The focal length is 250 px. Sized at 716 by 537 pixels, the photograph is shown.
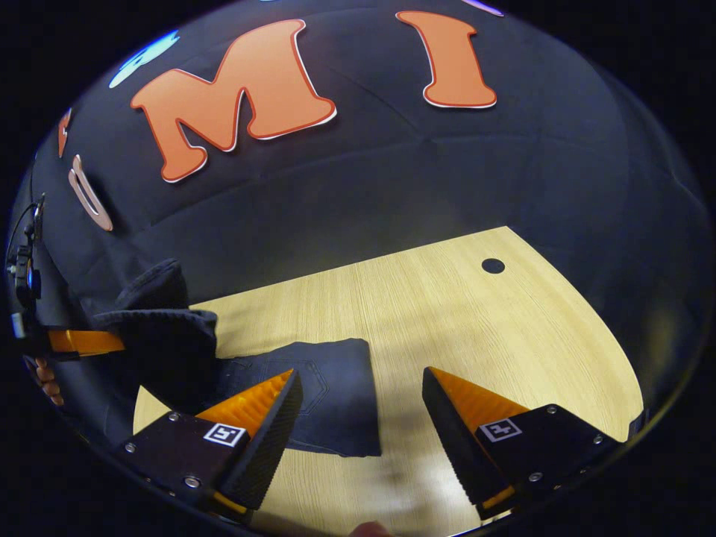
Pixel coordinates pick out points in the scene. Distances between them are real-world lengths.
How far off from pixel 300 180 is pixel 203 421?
0.413 m

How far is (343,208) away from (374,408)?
39.6cm

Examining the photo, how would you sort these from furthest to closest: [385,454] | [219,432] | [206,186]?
[206,186] > [385,454] > [219,432]

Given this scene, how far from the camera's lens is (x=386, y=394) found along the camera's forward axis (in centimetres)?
30.3

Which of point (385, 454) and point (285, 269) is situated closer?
point (385, 454)

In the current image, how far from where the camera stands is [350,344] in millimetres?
375

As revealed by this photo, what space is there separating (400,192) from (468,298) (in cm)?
25.9

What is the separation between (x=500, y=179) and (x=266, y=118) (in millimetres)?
478

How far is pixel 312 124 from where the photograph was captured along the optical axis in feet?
1.029

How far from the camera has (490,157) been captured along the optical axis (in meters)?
0.386

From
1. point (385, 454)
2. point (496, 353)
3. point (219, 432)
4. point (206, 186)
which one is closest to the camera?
point (219, 432)

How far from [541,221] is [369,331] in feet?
1.917

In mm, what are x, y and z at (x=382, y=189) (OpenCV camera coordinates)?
(47, -169, 425)

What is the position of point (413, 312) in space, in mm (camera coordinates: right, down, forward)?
(98, 87, 406)

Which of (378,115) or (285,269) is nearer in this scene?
(378,115)

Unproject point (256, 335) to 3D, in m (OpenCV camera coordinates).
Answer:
(-0.212, 0.157, 0.448)

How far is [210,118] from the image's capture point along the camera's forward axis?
26.2 centimetres

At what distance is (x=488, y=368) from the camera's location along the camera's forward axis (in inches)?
11.17

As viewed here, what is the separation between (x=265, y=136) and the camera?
0.315m

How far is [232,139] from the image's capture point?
0.304 meters

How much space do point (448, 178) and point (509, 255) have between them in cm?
23.4

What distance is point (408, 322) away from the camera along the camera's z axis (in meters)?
0.392

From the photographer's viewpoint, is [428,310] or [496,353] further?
[428,310]
